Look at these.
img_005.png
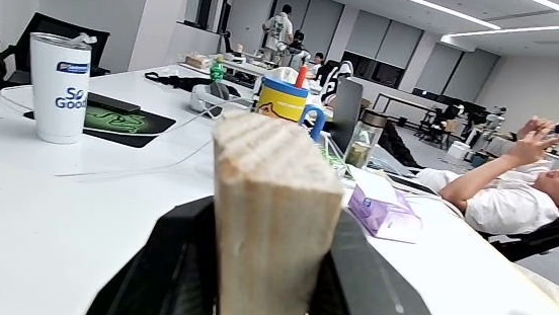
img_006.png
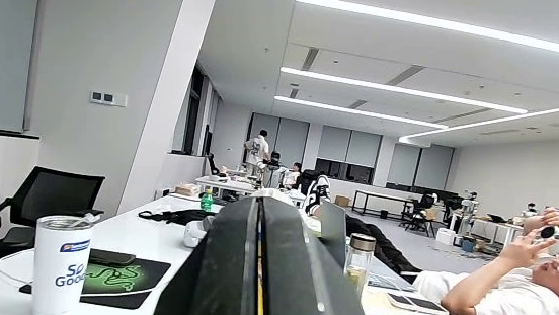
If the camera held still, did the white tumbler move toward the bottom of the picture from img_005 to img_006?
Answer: yes
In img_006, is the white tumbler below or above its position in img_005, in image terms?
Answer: below
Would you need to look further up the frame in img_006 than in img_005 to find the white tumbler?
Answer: no
